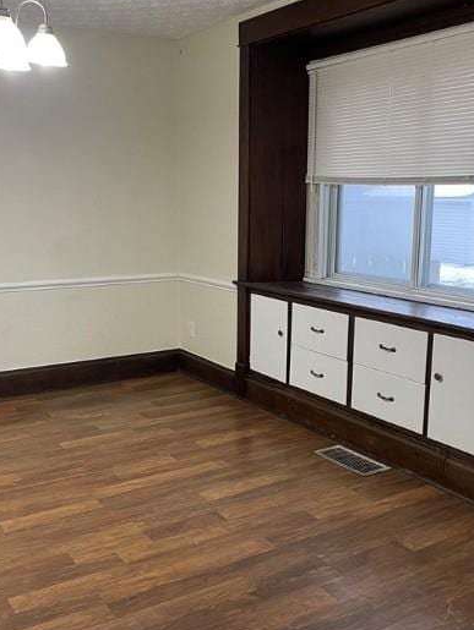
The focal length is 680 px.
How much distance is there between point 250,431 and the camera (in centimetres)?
410

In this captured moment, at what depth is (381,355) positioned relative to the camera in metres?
3.69

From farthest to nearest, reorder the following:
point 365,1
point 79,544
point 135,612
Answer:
point 365,1
point 79,544
point 135,612

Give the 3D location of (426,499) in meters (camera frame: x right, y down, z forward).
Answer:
(0.88, 0.86, 3.22)

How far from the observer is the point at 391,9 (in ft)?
11.6

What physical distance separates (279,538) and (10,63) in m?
2.14

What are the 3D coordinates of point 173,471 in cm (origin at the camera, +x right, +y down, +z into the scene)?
(-33, 80, 348)

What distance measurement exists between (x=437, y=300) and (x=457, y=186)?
63cm

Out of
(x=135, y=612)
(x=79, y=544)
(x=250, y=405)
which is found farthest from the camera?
(x=250, y=405)

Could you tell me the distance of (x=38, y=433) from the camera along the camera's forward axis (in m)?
4.01

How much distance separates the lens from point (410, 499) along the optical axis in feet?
10.6

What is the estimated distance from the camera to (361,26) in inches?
156

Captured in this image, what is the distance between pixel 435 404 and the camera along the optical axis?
3.39m

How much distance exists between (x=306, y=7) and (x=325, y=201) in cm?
123

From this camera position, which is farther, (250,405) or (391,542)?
(250,405)

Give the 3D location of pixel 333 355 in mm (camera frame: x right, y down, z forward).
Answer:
(562, 236, 4006)

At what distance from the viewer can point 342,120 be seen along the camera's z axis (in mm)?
4296

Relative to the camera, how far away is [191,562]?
2636 mm

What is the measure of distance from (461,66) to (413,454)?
198cm

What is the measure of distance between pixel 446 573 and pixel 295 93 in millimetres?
3112

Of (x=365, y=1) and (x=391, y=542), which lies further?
(x=365, y=1)

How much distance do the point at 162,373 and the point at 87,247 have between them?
1.15 meters

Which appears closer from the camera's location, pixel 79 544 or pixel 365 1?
pixel 79 544
